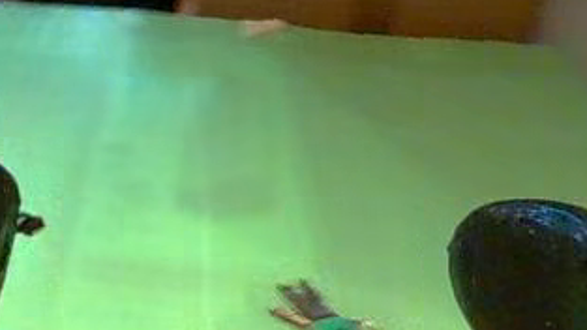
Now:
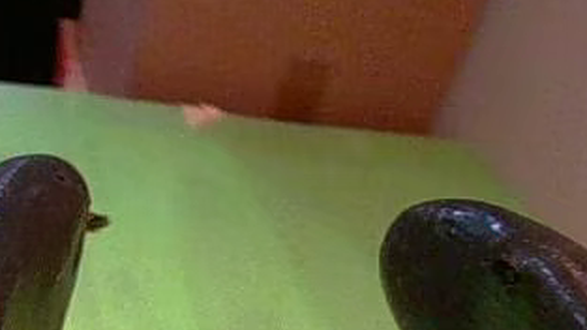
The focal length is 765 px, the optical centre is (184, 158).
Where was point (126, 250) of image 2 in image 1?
[135, 127]
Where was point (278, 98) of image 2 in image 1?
[349, 8]
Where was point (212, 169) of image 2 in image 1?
[253, 70]
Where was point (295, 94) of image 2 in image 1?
[367, 4]
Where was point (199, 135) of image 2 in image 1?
[250, 44]
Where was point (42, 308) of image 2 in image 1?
on the gripper
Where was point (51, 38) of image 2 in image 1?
out of view
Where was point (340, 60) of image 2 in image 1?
out of view
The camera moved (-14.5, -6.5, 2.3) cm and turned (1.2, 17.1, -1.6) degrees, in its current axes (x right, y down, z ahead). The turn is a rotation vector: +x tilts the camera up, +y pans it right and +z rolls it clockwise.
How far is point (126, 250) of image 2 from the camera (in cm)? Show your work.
In image 1: (135, 127)
Lens distortion: small
Without the rotation = (135, 127) rotated by (-1.2, -17.1, 1.6) degrees = (-105, 137)
Parallax in x = -105 − 126 = -231 px
Pixels from centre = -105 − 184 = -289 px
Depth = (focal length × move right − pixels from centre × move ahead) / parallax = (765 × (-14.5) − (-289) × 2.3) / (-231) = (-11092.5 − (-664.7)) / (-231) = -10427.8 / (-231) = 45.1 cm
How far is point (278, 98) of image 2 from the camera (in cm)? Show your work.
In image 1: (349, 8)
Lens distortion: small
Without the rotation = (349, 8) rotated by (-1.2, -17.1, 1.6) degrees = (122, 29)
Parallax in x = 122 − 278 = -156 px
Pixels from centre = 122 − 184 = -62 px
Depth = (focal length × move right − pixels from centre × move ahead) / parallax = (765 × (-14.5) − (-62) × 2.3) / (-156) = (-11092.5 − (-142.6)) / (-156) = -10949.9 / (-156) = 70.2 cm
